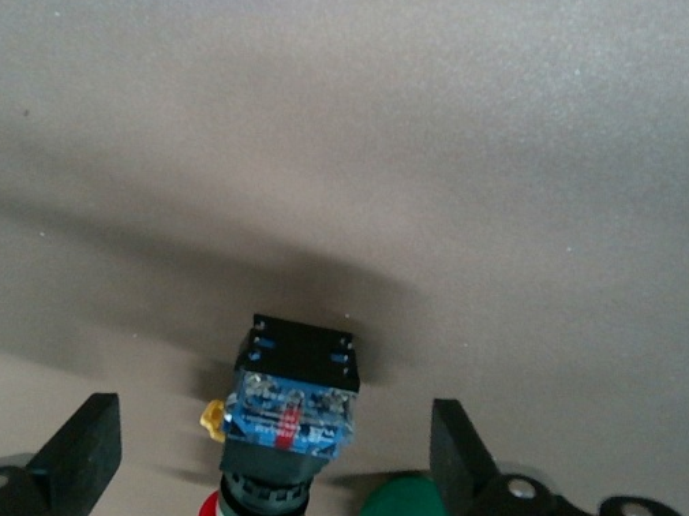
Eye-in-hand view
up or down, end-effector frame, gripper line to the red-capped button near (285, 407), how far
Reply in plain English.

1.5 cm up in the wrist view.

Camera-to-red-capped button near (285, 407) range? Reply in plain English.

I'd say 14.6 cm.

